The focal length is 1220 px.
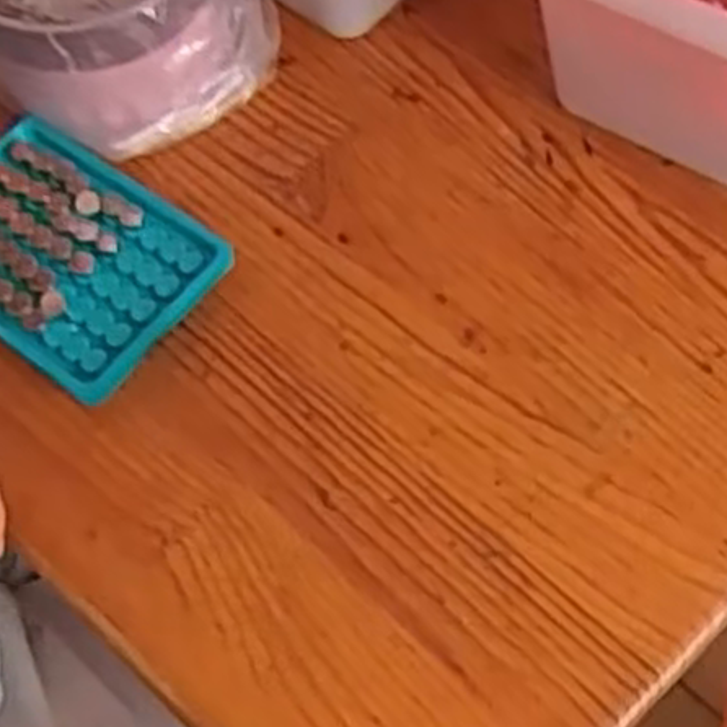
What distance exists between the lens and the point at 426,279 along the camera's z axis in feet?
1.860

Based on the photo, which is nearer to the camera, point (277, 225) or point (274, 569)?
point (274, 569)

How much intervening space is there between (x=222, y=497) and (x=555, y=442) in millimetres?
144

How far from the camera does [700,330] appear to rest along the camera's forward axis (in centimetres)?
53.9

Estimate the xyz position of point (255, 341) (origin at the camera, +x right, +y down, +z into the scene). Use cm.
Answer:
(-4.8, -0.9, 55.9)

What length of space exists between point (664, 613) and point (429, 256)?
0.199 m

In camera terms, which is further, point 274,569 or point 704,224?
point 704,224

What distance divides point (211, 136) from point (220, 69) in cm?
3.4

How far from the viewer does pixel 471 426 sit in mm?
527

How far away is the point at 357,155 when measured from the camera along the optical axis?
60.0cm

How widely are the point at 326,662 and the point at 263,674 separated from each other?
26 mm

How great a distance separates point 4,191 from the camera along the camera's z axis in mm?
587

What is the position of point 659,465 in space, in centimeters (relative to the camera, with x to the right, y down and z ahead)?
(12.6, 4.3, 50.8)

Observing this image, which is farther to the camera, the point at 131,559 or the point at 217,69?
the point at 217,69

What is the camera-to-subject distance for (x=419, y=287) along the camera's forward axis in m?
0.565

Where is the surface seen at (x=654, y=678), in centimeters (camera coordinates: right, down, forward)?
(11.6, 12.5, 46.8)

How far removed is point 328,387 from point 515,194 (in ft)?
0.427

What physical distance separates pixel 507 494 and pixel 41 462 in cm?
20.0

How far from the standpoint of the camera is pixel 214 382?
553 millimetres

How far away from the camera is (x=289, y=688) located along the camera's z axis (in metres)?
0.480

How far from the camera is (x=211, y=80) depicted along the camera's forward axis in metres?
0.591
